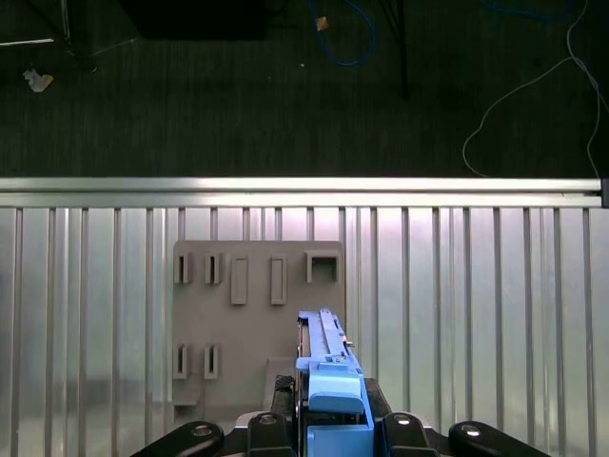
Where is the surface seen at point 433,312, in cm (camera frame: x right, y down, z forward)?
(16.2, 10.0, 47.4)

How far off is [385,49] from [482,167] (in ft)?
1.76

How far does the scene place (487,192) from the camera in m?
0.48

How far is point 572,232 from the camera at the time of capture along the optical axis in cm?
48.4

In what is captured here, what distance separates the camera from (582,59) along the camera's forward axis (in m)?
1.36

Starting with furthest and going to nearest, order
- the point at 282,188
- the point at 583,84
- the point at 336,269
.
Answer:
the point at 583,84 → the point at 282,188 → the point at 336,269

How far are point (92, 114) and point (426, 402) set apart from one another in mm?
1332

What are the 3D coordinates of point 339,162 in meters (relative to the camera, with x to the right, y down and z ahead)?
(0.118, -0.244, 1.294)

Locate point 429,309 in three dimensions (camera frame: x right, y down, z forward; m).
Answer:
(0.158, 0.097, 0.474)

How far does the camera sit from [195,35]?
128.4cm

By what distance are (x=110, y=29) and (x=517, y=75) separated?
1.44 meters

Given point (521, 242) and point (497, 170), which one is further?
point (497, 170)

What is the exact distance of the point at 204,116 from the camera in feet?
4.20

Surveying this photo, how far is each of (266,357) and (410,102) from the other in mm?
1137

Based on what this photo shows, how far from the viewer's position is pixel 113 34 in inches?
50.11

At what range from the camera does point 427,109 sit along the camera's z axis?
1.32 m

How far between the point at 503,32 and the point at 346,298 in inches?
53.79

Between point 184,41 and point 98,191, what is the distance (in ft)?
3.39

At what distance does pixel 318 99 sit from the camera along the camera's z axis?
1.30m

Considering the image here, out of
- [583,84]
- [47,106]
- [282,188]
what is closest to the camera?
[282,188]

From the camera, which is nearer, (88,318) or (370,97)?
(88,318)

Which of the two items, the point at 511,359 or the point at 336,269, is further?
the point at 511,359

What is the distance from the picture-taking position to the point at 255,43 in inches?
50.90
